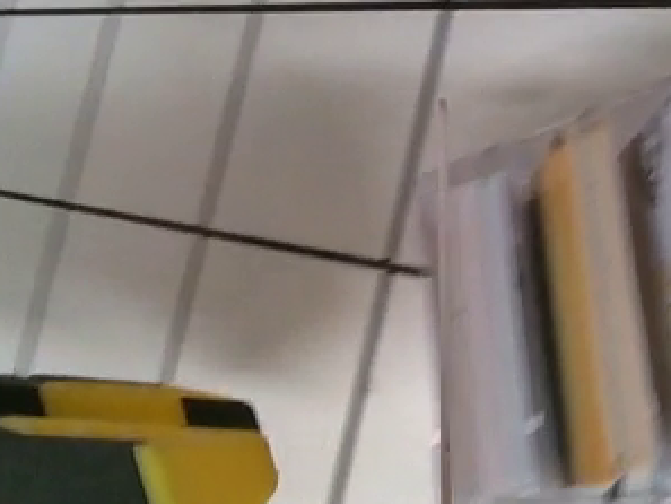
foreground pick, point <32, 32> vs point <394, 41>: Point <394, 41>.
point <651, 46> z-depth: 277 millimeters.
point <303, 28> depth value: 374 millimeters.
